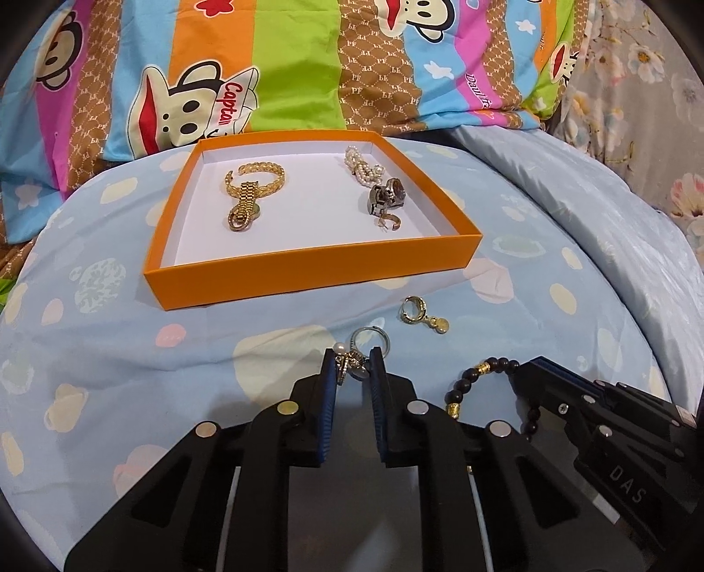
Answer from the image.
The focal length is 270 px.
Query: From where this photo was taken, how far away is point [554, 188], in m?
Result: It's about 0.286m away.
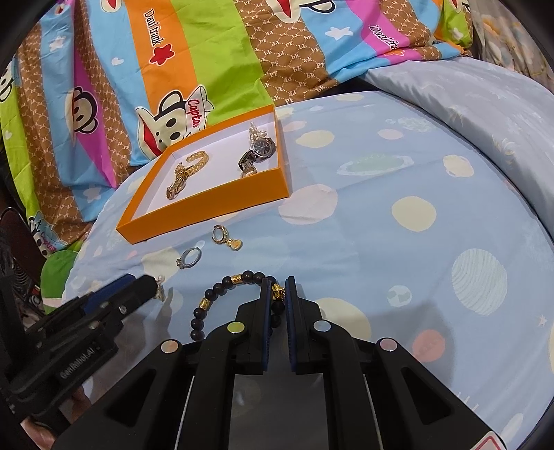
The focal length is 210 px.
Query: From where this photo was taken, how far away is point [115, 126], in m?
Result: It's about 0.445m away.
